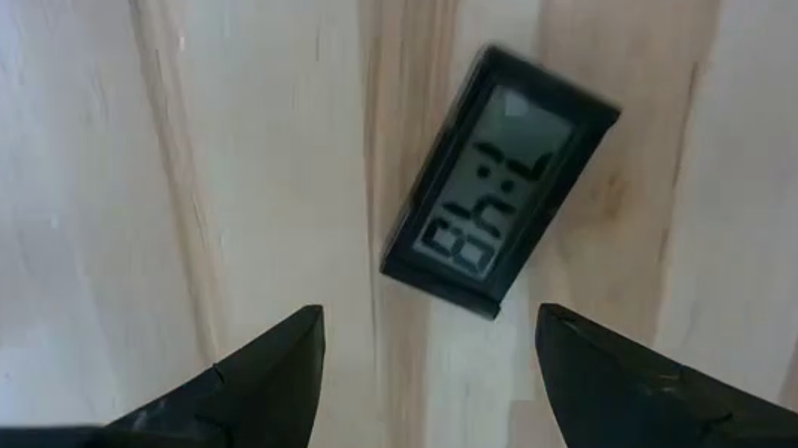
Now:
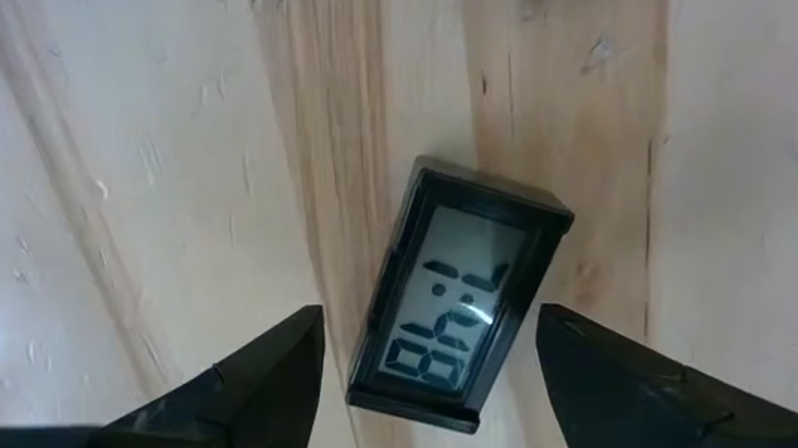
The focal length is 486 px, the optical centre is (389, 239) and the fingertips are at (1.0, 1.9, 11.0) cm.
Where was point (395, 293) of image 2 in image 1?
[442, 171]
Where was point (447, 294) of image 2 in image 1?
[490, 178]
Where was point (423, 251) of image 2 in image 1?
[475, 132]
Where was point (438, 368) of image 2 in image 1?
[469, 252]
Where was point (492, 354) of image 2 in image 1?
[519, 249]
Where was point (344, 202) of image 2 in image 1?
[405, 83]
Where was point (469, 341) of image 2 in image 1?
[503, 229]
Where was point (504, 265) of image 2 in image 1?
[548, 154]
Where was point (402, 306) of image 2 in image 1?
[447, 185]
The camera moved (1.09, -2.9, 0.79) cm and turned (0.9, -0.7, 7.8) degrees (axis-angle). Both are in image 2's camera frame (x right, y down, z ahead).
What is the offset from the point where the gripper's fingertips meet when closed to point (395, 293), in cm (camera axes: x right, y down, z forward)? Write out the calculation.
In image 1: (442, 171)
Lens distortion: small
With the camera's turn undone = (442, 171) rotated by (-0.9, 0.7, -7.8) degrees = (439, 172)
Disparity in y = 172 - 293 = -121 px
Pixels from centre = 172 - 239 = -67 px
Depth = (focal length * move down - pixels from centre * move ahead) / disparity = (486 * (-2.9) - (-67) * 0.79) / (-121) = (-1409.4 - (-52.93)) / (-121) = -1356.47 / (-121) = 11.2 cm
Right of the camera = (x - centre x) * depth / focal length = (395 - 389) * 11.2 / 486 = 0.1 cm
Down from the camera = (y - centre y) * depth / focal length = (293 - 239) * 11.2 / 486 = 1.2 cm
From the fingertips = (right, down, depth) - fingertips = (0.1, 1.2, 11.2) - (1.0, 1.9, 11.0) = (-0.9, -0.7, 0.2) cm
Would closing now pinch that exact spot? yes
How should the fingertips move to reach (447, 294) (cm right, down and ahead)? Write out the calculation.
In image 1: (490, 178)
Lens distortion: small
With the camera's turn undone = (490, 178) rotated by (-0.9, 0.7, -7.8) degrees = (487, 172)
Disparity in y = 172 - 294 = -122 px
Pixels from centre = 172 - 239 = -67 px
Depth = (focal length * move down - pixels from centre * move ahead) / disparity = (486 * (-2.9) - (-67) * 0.79) / (-122) = (-1409.4 - (-52.93)) / (-122) = -1356.47 / (-122) = 11.1 cm
Right of the camera = (x - centre x) * depth / focal length = (447 - 389) * 11.1 / 486 = 1.3 cm
Down from the camera = (y - centre y) * depth / focal length = (294 - 239) * 11.1 / 486 = 1.3 cm
From the fingertips = (right, down, depth) - fingertips = (1.3, 1.3, 11.1) - (1.0, 1.9, 11.0) = (0.3, -0.6, 0.1) cm
Would closing now pinch that exact spot? yes
